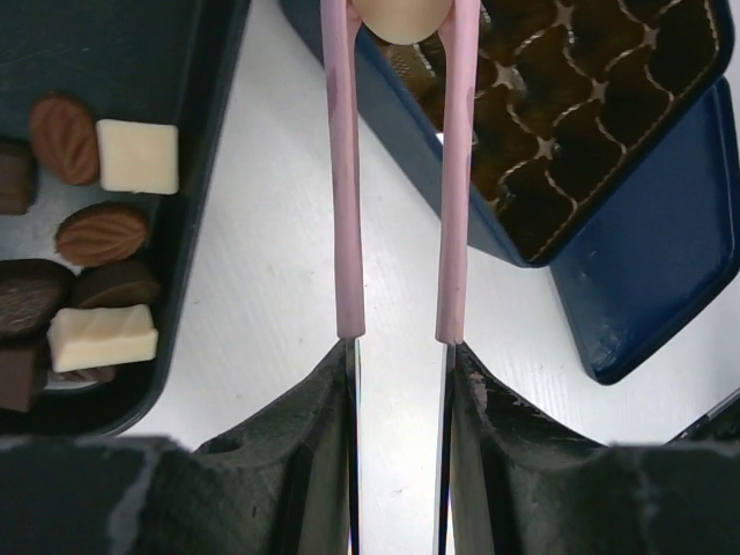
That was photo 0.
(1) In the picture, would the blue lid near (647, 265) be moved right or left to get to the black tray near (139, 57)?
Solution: left
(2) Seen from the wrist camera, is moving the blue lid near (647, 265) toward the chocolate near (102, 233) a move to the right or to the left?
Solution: left
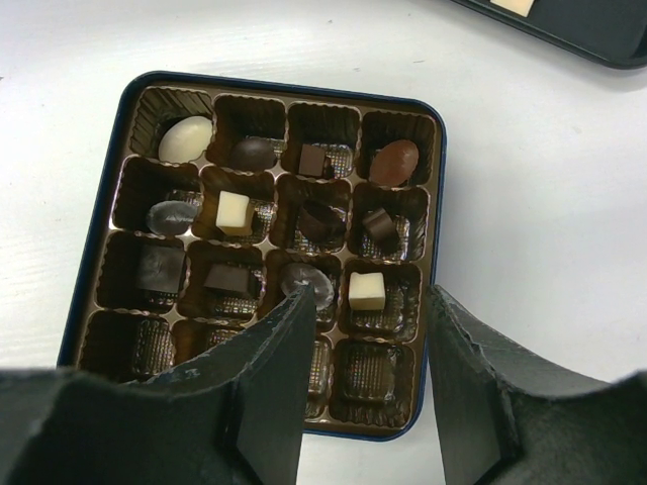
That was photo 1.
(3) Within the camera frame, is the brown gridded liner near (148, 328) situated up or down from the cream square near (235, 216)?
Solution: down
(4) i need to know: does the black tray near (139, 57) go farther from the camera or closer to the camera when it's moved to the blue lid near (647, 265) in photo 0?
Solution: farther
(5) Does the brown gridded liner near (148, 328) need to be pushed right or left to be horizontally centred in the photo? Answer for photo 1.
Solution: right
